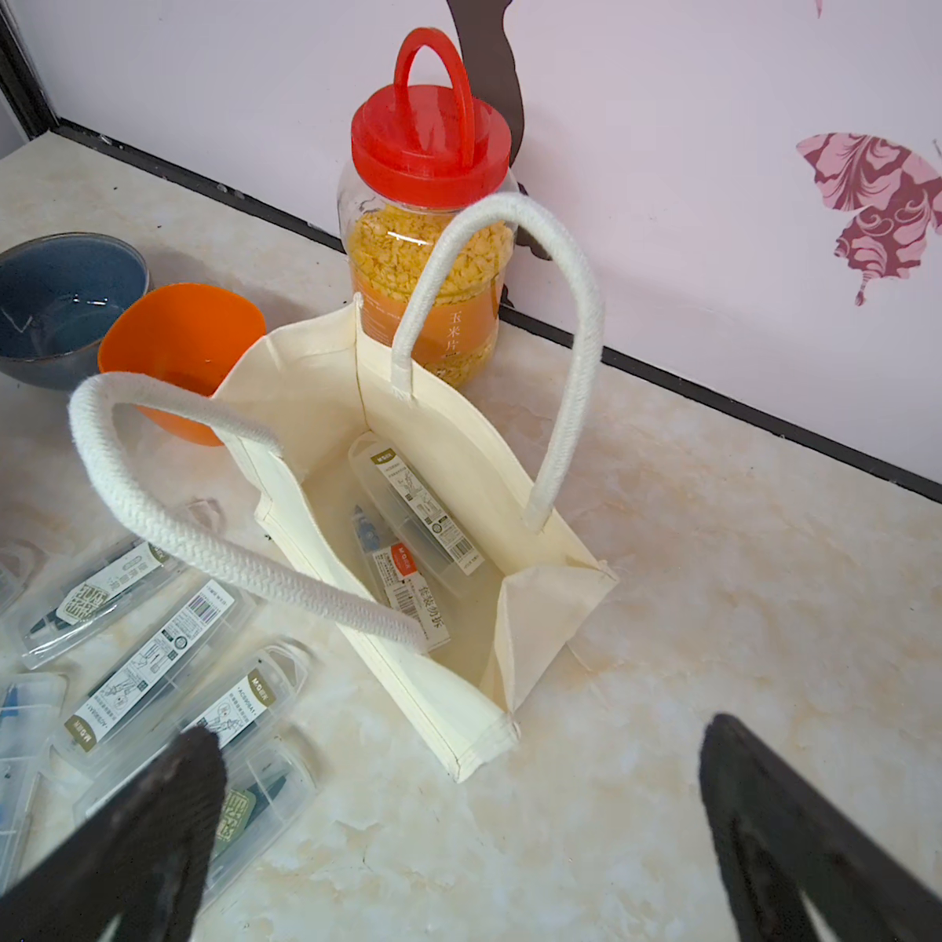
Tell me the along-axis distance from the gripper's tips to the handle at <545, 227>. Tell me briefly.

Roughly 15 cm.

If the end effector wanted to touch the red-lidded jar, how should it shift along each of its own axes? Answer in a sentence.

The red-lidded jar is 2 cm left, 10 cm up and 33 cm forward.

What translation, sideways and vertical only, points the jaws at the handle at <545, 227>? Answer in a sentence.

Shift 3 cm right and 7 cm up.

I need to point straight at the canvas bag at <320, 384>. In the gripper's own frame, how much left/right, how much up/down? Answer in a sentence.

In gripper coordinates, pointing the fingers straight at the canvas bag at <320, 384> calls for a shift of 10 cm left and 3 cm down.

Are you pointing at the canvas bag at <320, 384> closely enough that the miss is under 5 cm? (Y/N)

N.

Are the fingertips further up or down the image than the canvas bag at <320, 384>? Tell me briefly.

In the image, the fingertips appear further down.

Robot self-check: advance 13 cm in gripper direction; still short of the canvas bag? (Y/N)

Y.

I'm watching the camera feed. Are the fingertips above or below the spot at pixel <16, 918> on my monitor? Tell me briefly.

The fingertips appear above the spot at pixel <16, 918> in the camera image.

